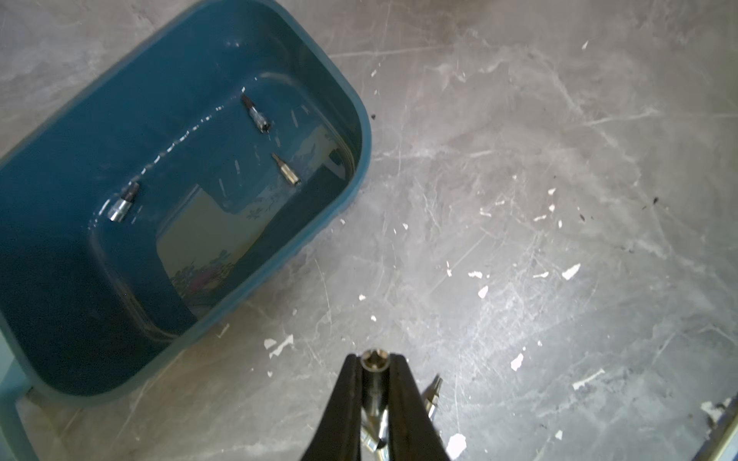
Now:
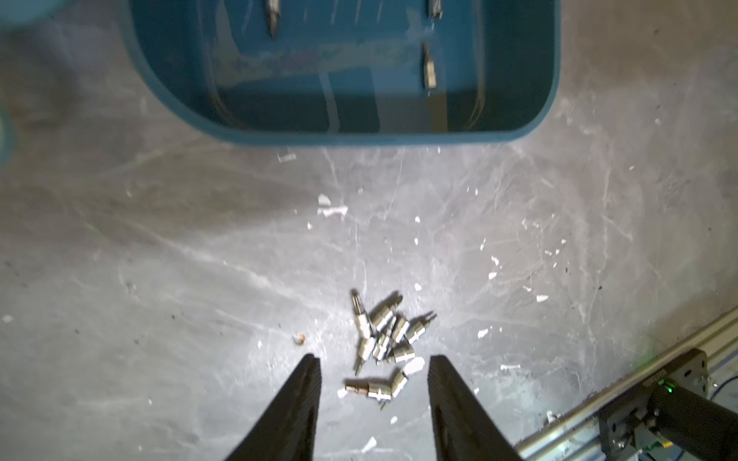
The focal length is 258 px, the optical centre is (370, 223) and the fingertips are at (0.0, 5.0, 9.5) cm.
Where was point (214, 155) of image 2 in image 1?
[174, 369]
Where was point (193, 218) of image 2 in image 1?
[184, 428]
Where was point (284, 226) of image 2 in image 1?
[250, 388]
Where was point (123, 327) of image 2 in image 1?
out of view
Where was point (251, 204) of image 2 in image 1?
[217, 387]
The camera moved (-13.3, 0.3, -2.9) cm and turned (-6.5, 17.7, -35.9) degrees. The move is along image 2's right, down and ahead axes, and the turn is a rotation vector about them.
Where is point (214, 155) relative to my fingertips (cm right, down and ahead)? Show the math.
Same point in image 1: (174, 369)
Lens distortion: small
With the camera's turn undone = (174, 369) rotated by (6.5, -17.7, 35.9) degrees = (-52, 163)
Disparity in x = -52 - 214 = -266 px
Pixels from centre = -52 - 370 = -422 px
Depth = (focal length × move right - pixels from centre × move ahead) / disparity = (258 × (-13.3) - (-422) × (-2.9)) / (-266) = (-3431.4 - 1223.8) / (-266) = -4655.2 / (-266) = 17.5 cm
Right of the camera ≈ -10.7 cm
Down from the camera ≈ -4.3 cm
Offset = (right, down, depth) - fingertips = (-10.7, -4.3, 17.5) - (0.0, 5.0, 9.5) = (-10.7, -9.3, 8.0) cm
Would closing now pinch that exact spot? no
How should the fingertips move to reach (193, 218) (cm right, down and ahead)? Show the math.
Same point in image 1: (184, 428)
Lens distortion: small
With the camera's turn undone = (184, 428) rotated by (6.5, -17.7, 35.9) degrees = (-81, 237)
Disparity in x = -81 - 193 = -274 px
Pixels from centre = -81 - 370 = -451 px
Depth = (focal length × move right - pixels from centre × move ahead) / disparity = (258 × (-13.3) - (-451) × (-2.9)) / (-274) = (-3431.4 - 1307.9) / (-274) = -4739.3 / (-274) = 17.3 cm
Right of the camera = (x - centre x) × depth / focal length = (193 - 370) × 17.3 / 258 = -11.9 cm
Down from the camera = (y - centre y) × depth / focal length = (218 - 223) × 17.3 / 258 = -0.3 cm
Offset = (right, down, depth) - fingertips = (-11.9, -0.3, 17.3) - (0.0, 5.0, 9.5) = (-11.9, -5.3, 7.8) cm
Would closing now pinch that exact spot? no
